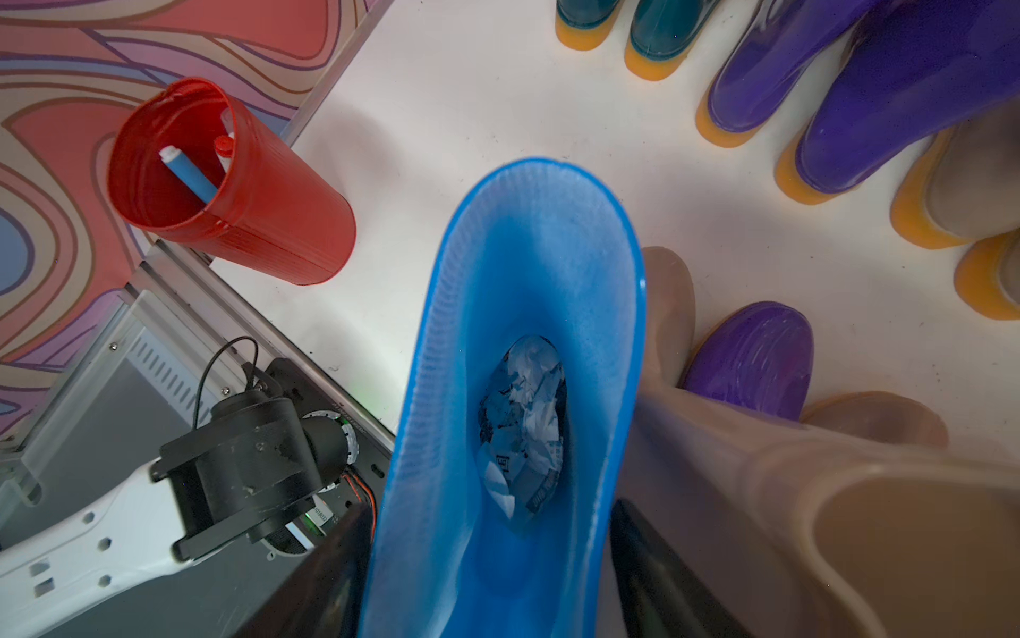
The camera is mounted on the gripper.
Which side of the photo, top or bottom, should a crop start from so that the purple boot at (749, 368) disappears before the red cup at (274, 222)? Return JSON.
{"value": "bottom"}
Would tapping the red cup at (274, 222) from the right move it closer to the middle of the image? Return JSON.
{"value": "no"}
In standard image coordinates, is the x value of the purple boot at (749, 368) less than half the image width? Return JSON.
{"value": "no"}
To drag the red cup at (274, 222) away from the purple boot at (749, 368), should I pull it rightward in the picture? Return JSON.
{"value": "no"}
